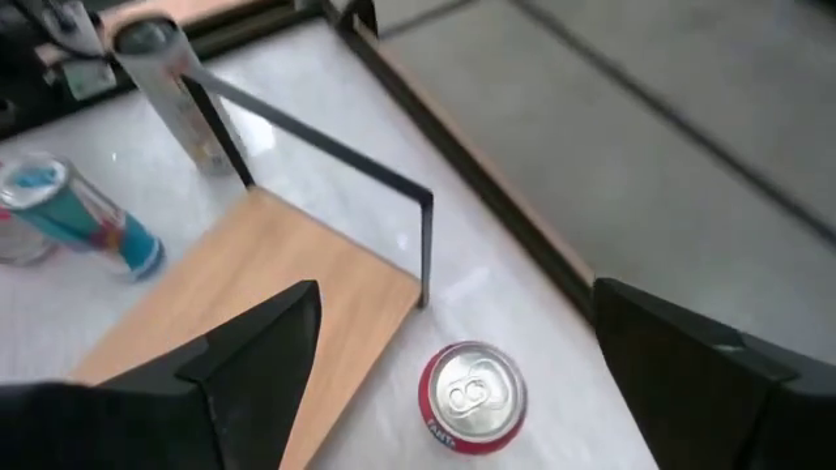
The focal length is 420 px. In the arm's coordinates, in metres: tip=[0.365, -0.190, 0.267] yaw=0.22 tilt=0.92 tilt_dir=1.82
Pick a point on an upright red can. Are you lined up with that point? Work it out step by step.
Upright red can: at (472, 392)
Going straight down, the gripper lands at: (447, 411)
Offset right in the picture ≈ 0.015 m
Offset up in the picture ≈ 0.011 m
Picture right, in the arm's axes = (cos(yaw), sin(yaw)) = (cos(0.22), sin(0.22)) = (0.976, 0.218)
Picture up, in the arm's axes = (-sin(yaw), cos(yaw)) = (-0.218, 0.976)
Move = offset right × picture right + offset up × picture up = 0.015 × (0.976, 0.218) + 0.011 × (-0.218, 0.976) = (0.012, 0.014) m
New position = tip + move = (0.365, -0.190) + (0.012, 0.014) = (0.377, -0.176) m
Distance to move = √(0.012² + 0.014²) = 0.018 m
Lined up (within 0.02 m)? 0.018 < 0.02, so yes
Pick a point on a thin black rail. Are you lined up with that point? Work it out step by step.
Thin black rail: at (314, 131)
Going straight down, the gripper lands at: (447, 411)
Offset right in the picture ≈ -0.080 m
Offset up in the picture ≈ 0.154 m
Picture right, in the arm's axes = (cos(yaw), sin(yaw)) = (cos(0.22), sin(0.22)) = (0.976, 0.218)
Picture up, in the arm's axes = (-sin(yaw), cos(yaw)) = (-0.218, 0.976)
Move = offset right × picture right + offset up × picture up = -0.080 × (0.976, 0.218) + 0.154 × (-0.218, 0.976) = (-0.112, 0.133) m
New position = tip + move = (0.365, -0.190) + (-0.112, 0.133) = (0.253, -0.057) m
Distance to move = √((-0.112)² + 0.133²) = 0.174 m
Lined up (within 0.02 m)? 0.174 ≥ 0.02, so no
